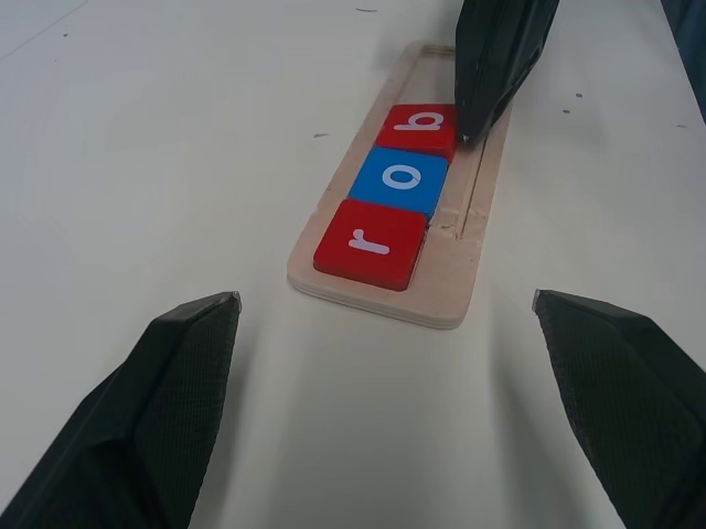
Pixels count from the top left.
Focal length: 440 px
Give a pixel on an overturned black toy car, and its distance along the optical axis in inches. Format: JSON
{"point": null, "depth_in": null}
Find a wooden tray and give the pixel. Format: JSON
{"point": [462, 236]}
